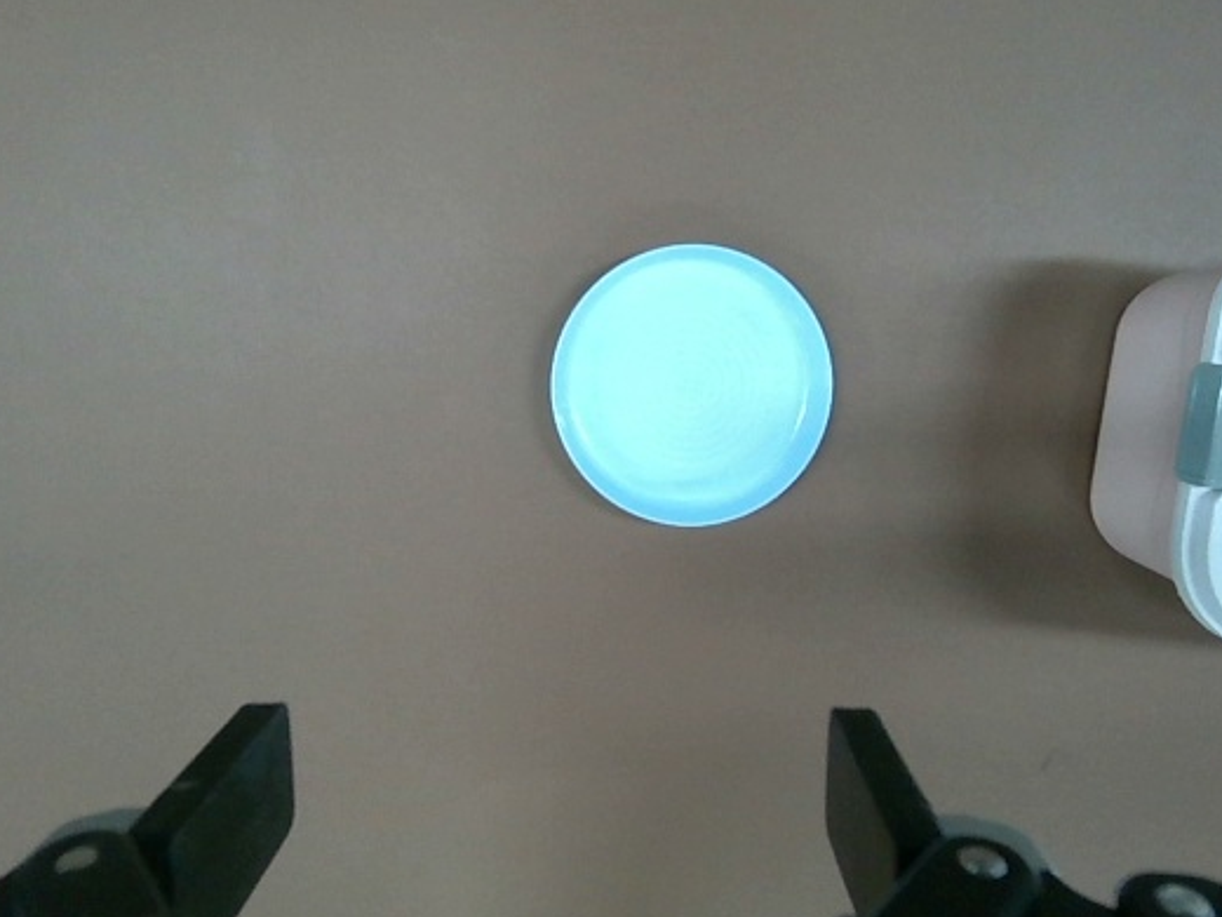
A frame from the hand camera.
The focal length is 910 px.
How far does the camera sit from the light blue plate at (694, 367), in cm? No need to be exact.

61

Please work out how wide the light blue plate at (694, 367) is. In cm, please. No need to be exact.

18

